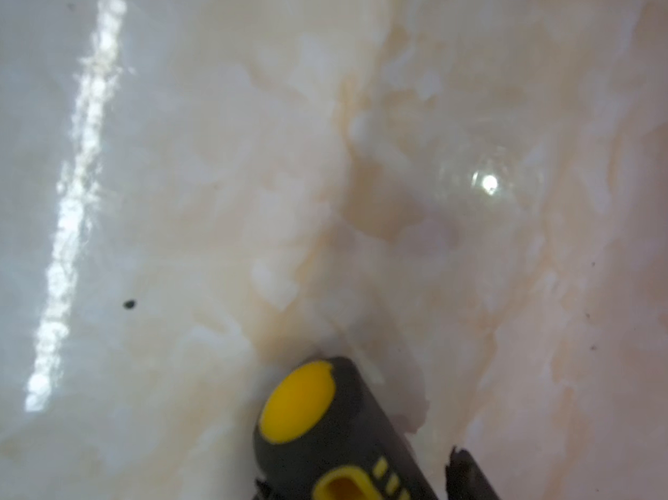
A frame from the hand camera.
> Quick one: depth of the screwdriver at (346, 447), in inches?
2.6 inches
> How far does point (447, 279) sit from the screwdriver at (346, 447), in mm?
46 millimetres
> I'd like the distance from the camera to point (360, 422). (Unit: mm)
69 millimetres
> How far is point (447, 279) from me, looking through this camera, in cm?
9.1 centimetres
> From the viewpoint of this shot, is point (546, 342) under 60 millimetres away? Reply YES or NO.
NO
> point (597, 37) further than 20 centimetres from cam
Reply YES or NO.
NO
